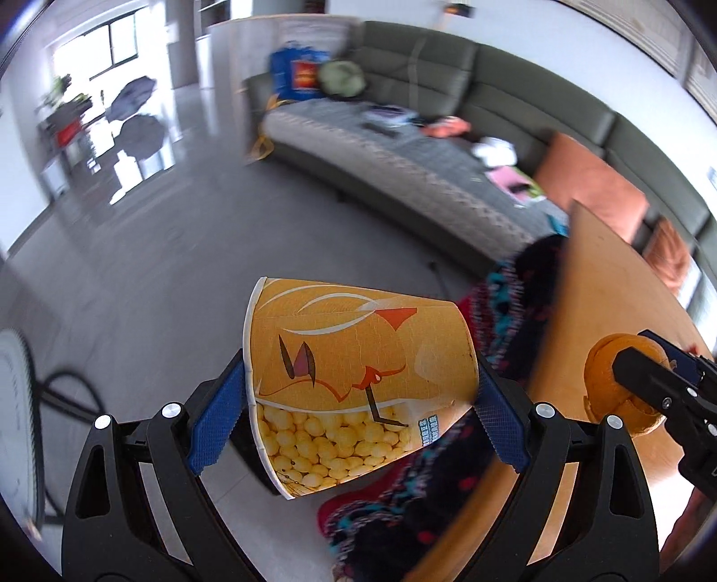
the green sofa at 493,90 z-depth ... 39.2 inches
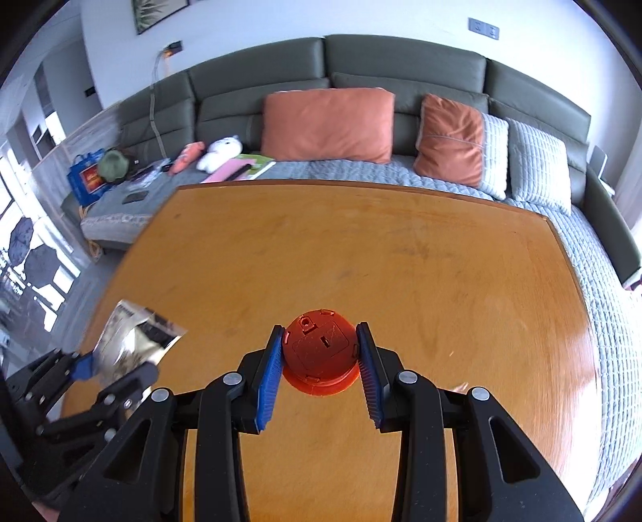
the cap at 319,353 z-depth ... 3.9 inches
